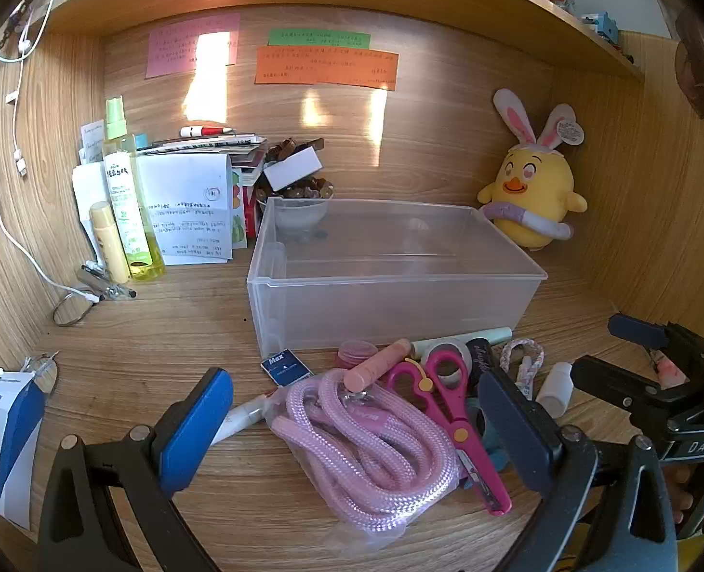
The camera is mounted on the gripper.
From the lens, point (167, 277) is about 309 mm away.
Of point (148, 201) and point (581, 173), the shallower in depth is point (148, 201).
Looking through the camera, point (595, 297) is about 344 mm away.
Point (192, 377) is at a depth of 205 mm.
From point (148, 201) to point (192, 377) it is 209 mm.
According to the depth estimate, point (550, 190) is 356 mm from the camera.
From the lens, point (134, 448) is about 55 mm away.
